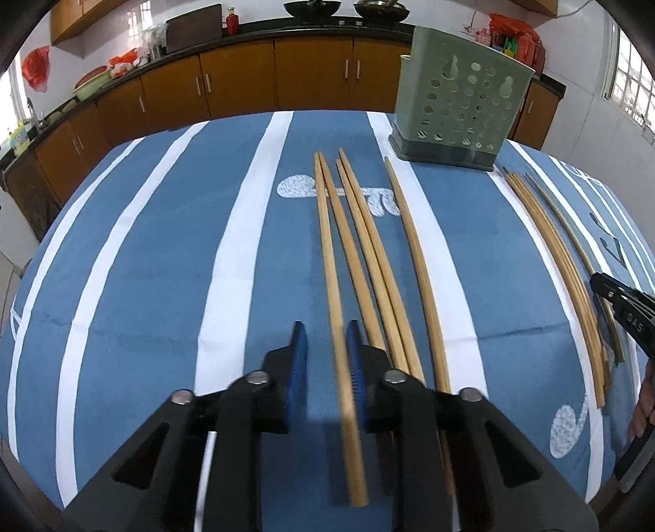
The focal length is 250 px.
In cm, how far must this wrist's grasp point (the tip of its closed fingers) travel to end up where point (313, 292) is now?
2.7

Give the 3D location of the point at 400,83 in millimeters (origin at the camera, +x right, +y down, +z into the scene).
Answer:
(76, -188, 202)

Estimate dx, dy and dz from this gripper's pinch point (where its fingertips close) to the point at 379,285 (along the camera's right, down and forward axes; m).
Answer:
(0.031, -0.024, 0.017)

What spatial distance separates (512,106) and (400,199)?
18.0 cm

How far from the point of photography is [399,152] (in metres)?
0.24

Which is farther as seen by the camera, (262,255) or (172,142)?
(172,142)

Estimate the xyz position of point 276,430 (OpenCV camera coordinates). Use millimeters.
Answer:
(-15, 50, 64)

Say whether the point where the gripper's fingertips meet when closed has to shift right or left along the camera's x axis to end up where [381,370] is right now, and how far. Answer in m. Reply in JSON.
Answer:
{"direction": "right", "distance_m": 0.020}

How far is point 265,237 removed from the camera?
0.17m

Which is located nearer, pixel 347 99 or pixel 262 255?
pixel 262 255

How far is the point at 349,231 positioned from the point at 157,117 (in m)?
1.55

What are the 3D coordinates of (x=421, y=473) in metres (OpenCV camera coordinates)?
(0.021, 0.046, 0.039)

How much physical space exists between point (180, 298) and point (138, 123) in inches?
63.38

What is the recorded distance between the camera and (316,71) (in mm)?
993

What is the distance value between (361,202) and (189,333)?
0.497 ft

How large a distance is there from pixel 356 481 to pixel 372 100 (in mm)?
1479

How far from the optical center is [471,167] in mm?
245

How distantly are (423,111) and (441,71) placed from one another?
0.05m

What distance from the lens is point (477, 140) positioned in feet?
0.71

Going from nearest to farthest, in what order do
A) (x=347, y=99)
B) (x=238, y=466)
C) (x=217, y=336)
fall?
(x=238, y=466) → (x=217, y=336) → (x=347, y=99)

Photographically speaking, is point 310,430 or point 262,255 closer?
point 310,430

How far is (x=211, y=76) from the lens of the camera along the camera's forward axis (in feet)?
3.03

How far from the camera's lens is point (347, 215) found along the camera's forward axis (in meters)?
0.19

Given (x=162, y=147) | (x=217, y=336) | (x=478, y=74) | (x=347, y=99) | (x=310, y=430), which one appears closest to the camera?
(x=310, y=430)

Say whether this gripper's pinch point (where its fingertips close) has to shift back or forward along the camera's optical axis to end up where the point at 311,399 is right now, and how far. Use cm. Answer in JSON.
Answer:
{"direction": "back", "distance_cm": 1.9}

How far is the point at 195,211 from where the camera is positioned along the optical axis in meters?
0.19

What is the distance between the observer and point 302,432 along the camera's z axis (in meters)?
0.10
